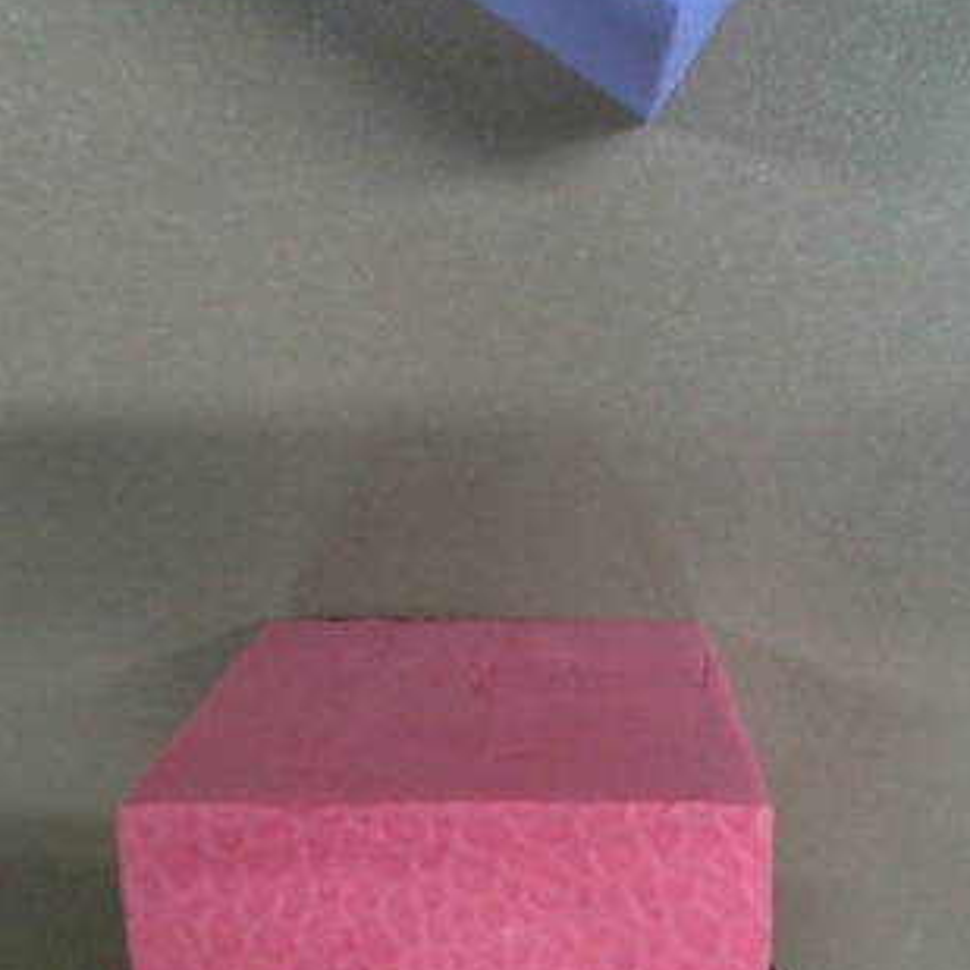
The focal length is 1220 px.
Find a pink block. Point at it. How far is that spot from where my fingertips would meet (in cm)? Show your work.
Where the fingertips would meet: at (476, 959), depth ≈ 16.4 cm
Pink block: at (447, 864), depth ≈ 10.7 cm
Forward = object depth - fingertip depth = 10.7 - 16.4 = -5.7 cm
Right of the fingertips ≈ 0.1 cm
Down from the fingertips ≈ -2.9 cm
Distance = √(forward² + right² + down²) = √((-5.7)² + 0.1² + (-2.9)²) = 6.4 cm
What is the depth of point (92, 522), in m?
0.17
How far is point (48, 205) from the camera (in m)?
0.16
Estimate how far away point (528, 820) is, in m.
0.11
